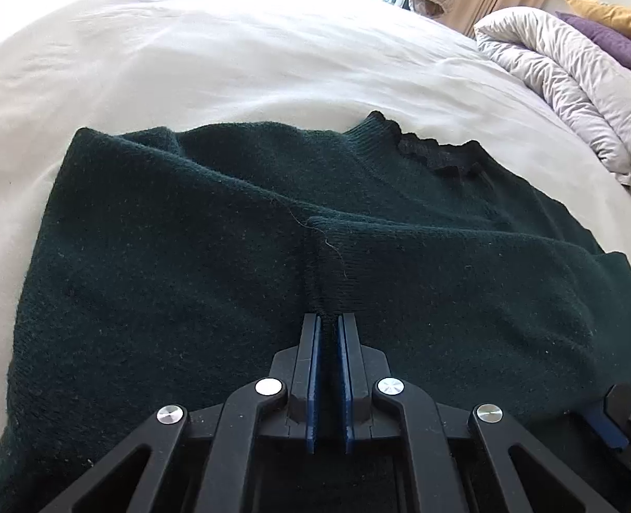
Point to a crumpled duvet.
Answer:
(598, 79)

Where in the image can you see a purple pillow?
(618, 45)

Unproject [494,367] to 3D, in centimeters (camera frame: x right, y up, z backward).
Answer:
(10.8, -6.9, -16.7)

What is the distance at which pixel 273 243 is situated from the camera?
0.523ft

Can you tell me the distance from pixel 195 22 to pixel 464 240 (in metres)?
0.482

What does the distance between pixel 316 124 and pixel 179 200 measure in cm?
15.4

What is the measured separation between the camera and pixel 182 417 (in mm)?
64

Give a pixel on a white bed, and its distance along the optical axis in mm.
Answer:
[233, 63], 302 mm

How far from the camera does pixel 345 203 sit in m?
0.197

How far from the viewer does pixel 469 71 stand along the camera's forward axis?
1.876ft

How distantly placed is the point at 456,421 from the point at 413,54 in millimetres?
636

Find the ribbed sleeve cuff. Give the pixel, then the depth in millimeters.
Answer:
(332,276), 153 millimeters

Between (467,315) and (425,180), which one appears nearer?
(467,315)

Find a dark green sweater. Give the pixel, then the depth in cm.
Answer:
(155, 271), 13.7 cm

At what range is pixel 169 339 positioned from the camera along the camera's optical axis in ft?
0.408

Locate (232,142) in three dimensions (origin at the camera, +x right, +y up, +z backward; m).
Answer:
(-0.053, 0.072, -0.192)

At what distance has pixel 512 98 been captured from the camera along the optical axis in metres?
0.563

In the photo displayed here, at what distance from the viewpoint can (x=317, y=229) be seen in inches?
6.53

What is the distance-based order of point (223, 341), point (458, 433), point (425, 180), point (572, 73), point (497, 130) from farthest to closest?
point (572, 73) → point (497, 130) → point (425, 180) → point (223, 341) → point (458, 433)

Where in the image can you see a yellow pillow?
(613, 19)

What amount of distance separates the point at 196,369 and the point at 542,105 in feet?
3.372

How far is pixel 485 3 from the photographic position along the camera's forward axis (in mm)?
1361
